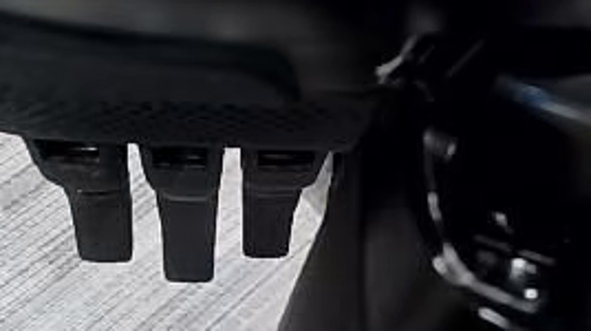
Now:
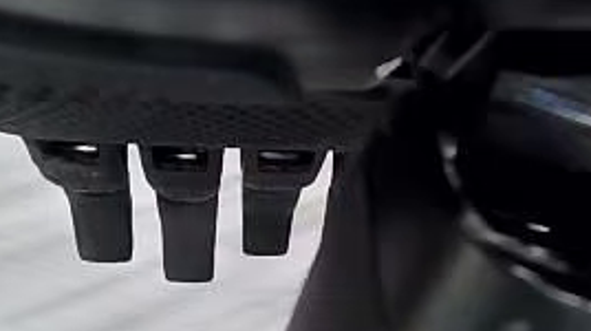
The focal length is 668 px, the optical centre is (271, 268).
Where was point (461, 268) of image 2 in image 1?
moved
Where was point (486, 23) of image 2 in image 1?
on the gripper
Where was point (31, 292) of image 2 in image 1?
out of view
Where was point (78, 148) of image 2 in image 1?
on the gripper
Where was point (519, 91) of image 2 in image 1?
on the gripper
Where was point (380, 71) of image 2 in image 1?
on the gripper
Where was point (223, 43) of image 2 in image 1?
on the gripper
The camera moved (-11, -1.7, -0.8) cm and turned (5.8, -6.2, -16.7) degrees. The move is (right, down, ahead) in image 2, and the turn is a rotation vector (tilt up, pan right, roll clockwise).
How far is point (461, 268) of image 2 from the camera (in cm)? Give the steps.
Same point in image 1: it moved, so can't triangulate
Estimated depth: about 7.5 cm
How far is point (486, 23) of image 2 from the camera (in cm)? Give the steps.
Same point in image 1: it moves with the camera, so can't triangulate
Estimated depth: about 6.2 cm
